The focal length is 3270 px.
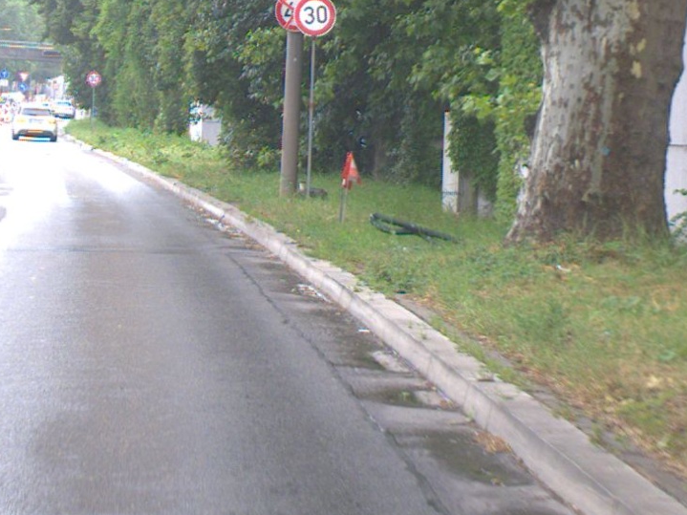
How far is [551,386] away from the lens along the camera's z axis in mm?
16137

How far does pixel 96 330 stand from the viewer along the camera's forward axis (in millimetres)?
21548

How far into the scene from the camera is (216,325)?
72.1ft

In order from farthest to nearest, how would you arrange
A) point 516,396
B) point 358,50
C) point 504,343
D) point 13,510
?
point 358,50, point 504,343, point 516,396, point 13,510

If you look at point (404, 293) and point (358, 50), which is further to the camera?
point (358, 50)

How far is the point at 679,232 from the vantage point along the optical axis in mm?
26178

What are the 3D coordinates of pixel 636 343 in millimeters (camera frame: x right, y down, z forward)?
(1613, 471, 18097)

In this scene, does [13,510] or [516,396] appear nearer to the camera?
[13,510]

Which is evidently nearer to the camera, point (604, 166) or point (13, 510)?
point (13, 510)

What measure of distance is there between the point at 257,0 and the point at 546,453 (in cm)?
4241

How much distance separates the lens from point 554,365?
1741 cm

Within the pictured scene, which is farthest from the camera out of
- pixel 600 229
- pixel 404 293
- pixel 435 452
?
pixel 600 229

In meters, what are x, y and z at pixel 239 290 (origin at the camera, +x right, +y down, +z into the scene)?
(-0.83, 0.27, 26.10)

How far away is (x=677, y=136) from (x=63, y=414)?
12.0 meters

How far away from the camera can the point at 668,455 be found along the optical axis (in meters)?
13.4

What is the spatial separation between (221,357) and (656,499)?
8.00 m

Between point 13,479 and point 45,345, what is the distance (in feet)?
22.3

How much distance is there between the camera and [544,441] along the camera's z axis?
14373mm

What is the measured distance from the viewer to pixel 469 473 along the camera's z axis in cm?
1359

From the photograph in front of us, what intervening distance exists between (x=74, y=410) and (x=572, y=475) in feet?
11.3

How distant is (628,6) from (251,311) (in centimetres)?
490

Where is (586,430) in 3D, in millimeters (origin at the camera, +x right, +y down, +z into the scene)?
(1034, 730, 14026)

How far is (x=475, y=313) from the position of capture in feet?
70.5
